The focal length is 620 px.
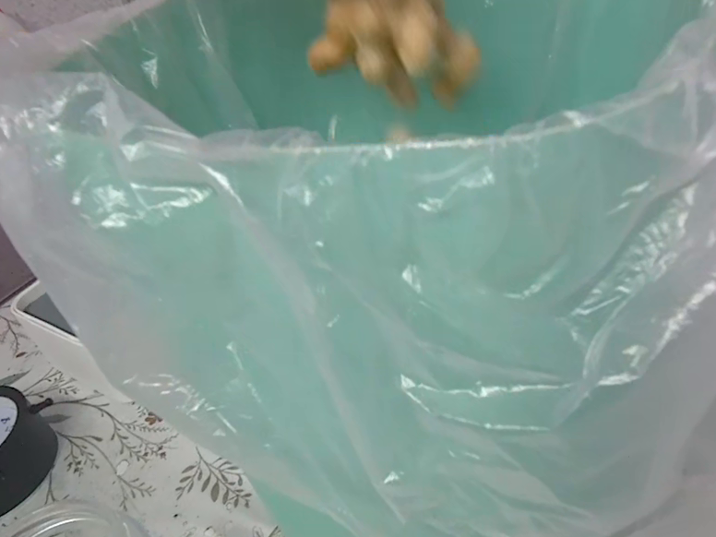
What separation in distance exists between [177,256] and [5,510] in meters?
0.37

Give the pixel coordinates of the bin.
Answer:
(401, 375)

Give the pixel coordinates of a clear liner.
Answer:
(641, 453)

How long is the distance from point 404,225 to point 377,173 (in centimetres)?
1.2

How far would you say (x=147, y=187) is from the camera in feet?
0.49

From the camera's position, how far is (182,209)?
0.15 metres

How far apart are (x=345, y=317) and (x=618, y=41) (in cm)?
20.7

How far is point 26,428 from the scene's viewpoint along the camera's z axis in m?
0.45

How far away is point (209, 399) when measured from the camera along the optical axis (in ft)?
0.61

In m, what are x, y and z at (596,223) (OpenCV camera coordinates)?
(0.050, -0.008, 0.126)

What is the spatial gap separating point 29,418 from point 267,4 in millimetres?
318

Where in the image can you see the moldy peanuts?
(392, 24)

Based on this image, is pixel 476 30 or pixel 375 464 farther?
pixel 476 30

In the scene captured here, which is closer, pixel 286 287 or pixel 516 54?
pixel 286 287

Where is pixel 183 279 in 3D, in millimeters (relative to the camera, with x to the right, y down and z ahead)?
(-42, 3, 158)

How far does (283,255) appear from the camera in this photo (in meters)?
0.14

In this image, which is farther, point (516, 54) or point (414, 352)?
point (516, 54)

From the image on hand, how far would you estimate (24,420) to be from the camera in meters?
0.45

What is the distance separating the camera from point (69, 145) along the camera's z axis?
15.7 cm

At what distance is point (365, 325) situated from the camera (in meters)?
0.15
